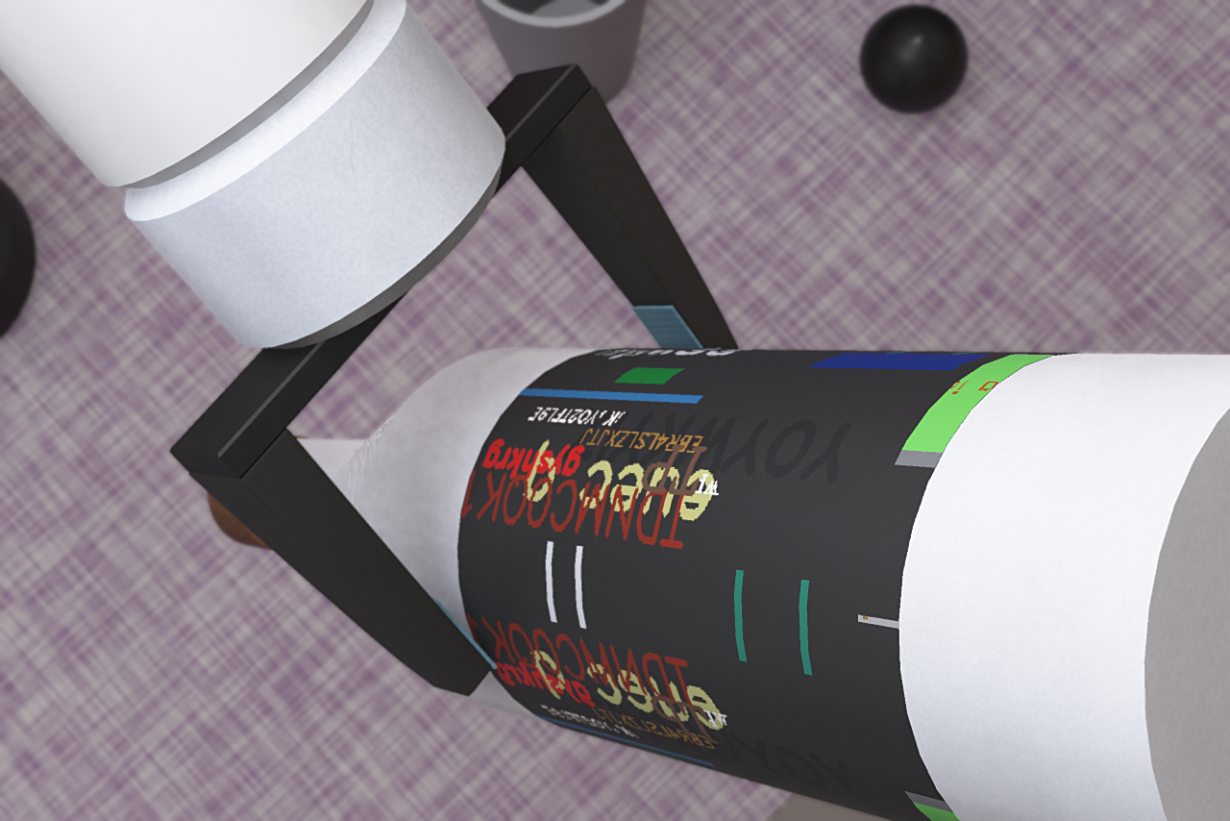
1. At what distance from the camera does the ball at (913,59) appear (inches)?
25.8
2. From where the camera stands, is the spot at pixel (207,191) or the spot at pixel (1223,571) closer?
spot at pixel (1223,571)
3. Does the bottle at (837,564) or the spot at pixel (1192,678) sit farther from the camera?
bottle at (837,564)
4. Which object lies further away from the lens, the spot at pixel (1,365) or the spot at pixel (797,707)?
spot at pixel (1,365)
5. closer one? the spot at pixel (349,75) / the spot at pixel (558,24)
spot at pixel (349,75)
